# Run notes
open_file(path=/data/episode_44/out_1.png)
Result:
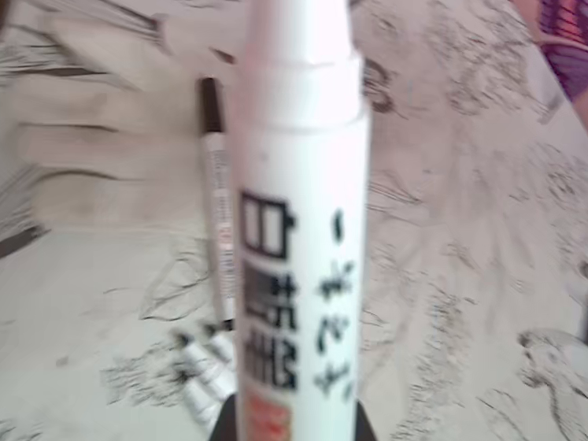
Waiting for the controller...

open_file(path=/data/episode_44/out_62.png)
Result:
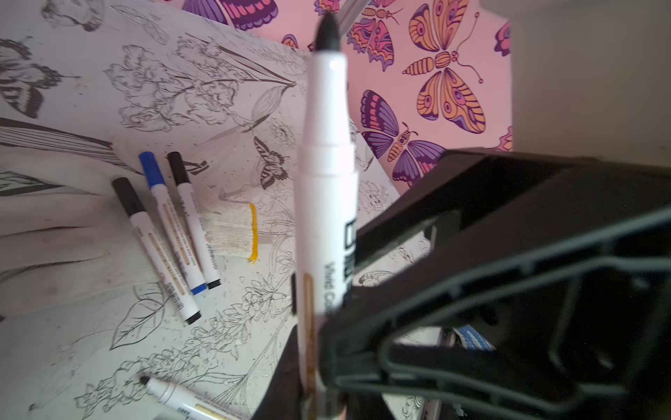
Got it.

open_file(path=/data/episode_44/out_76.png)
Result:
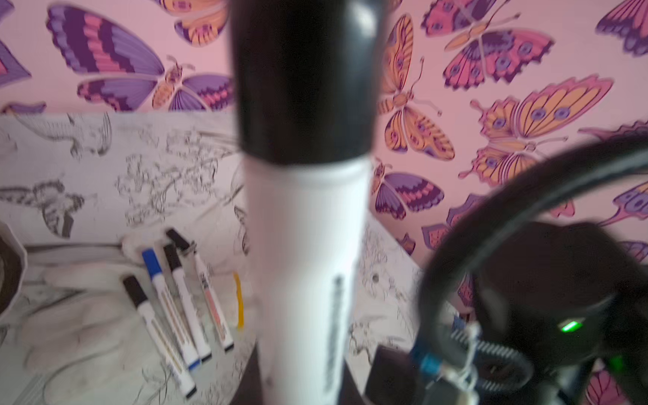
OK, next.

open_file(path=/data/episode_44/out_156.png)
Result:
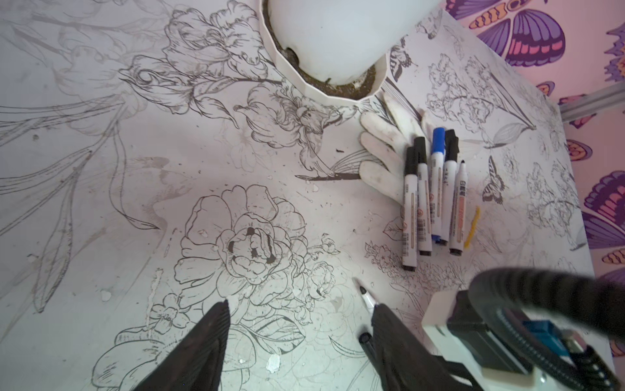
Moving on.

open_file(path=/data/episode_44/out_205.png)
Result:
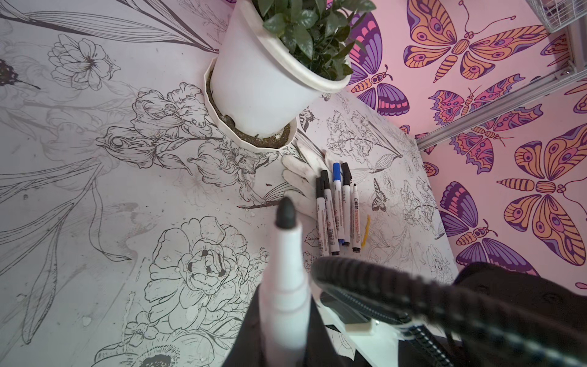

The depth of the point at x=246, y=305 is 24 cm.
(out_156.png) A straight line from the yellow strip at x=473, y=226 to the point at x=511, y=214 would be 14 cm long.
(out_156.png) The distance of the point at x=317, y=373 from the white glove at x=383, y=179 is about 19 cm.
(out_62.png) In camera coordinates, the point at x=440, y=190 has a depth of 8 cm.
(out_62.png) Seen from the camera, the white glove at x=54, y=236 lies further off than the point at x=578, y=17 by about 11 cm.
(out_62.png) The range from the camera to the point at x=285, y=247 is 32 cm.
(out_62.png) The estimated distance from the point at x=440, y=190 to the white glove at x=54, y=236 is 26 cm.
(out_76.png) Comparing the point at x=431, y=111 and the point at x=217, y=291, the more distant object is the point at x=431, y=111.
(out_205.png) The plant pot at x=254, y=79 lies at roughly 23 cm from the camera.
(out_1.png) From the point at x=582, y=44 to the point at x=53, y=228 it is 68 cm.
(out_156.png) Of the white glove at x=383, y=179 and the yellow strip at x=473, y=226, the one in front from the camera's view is the white glove.
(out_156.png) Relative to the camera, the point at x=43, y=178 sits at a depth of 14 cm.
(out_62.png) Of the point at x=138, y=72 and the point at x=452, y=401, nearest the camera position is the point at x=452, y=401.
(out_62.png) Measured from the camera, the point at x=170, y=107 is 30 cm away.
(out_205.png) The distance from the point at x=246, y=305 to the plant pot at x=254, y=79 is 24 cm.
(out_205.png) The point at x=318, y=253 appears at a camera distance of 32 cm.
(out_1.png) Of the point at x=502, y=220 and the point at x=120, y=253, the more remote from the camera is the point at x=502, y=220.
